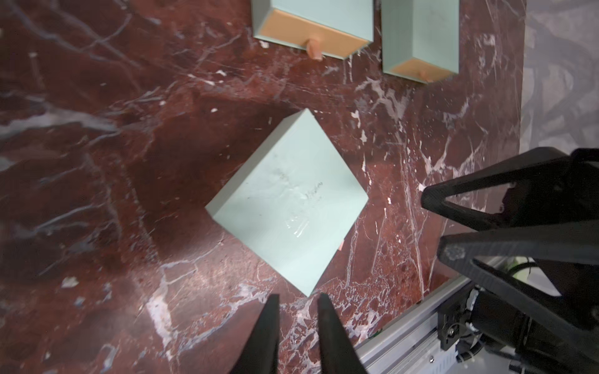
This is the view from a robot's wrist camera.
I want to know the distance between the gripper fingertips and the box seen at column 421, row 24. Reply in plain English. The box seen at column 421, row 24 lies roughly 267 millimeters from the fingertips.
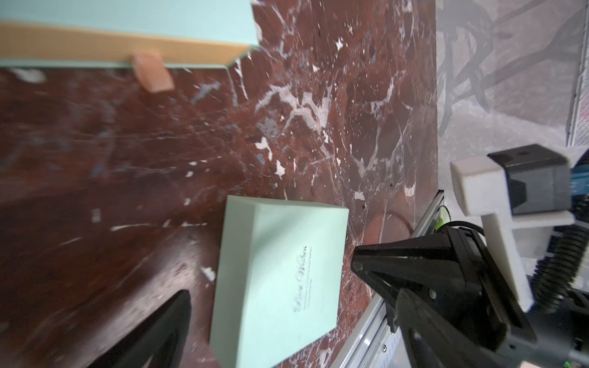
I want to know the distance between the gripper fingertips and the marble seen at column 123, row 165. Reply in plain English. The marble seen at column 123, row 165 lies roughly 99 millimeters from the fingertips.
